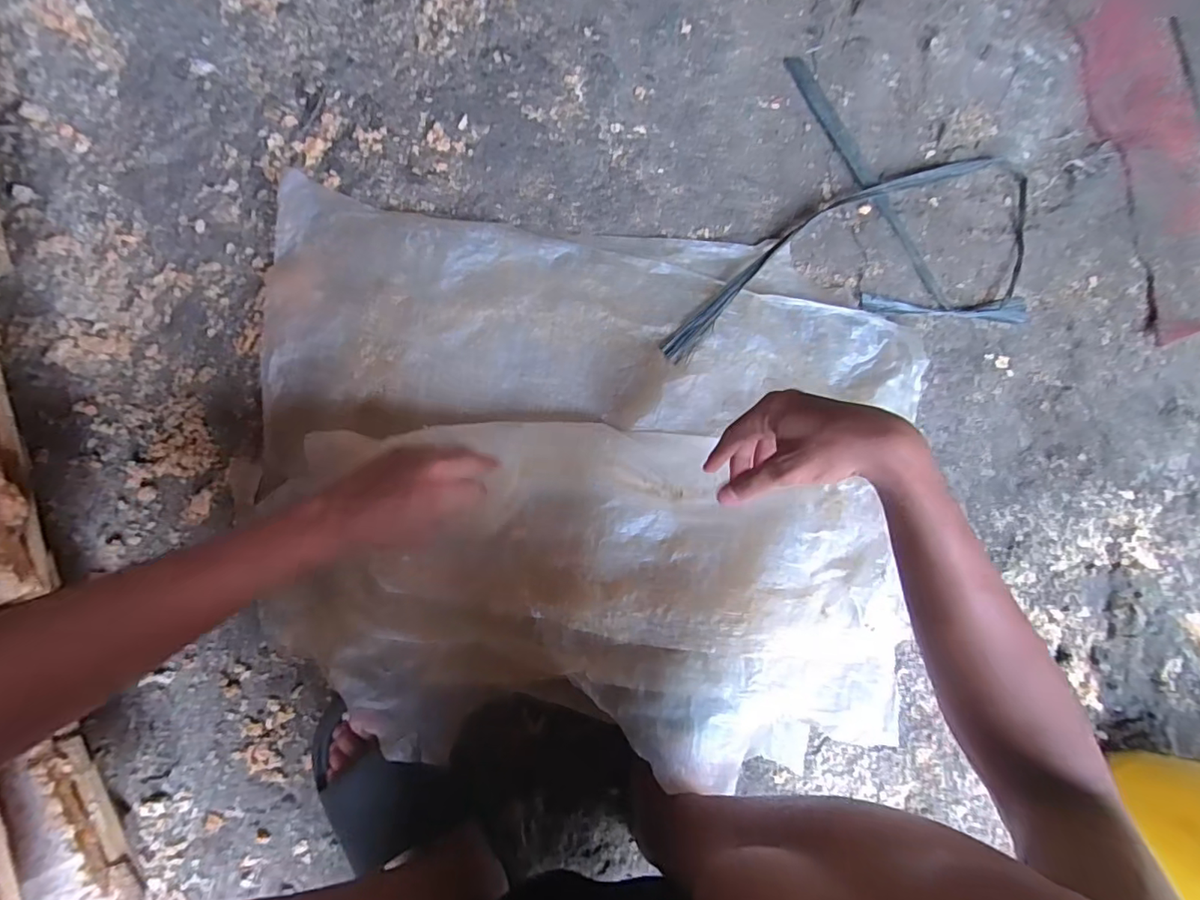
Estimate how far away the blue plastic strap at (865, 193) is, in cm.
54.1
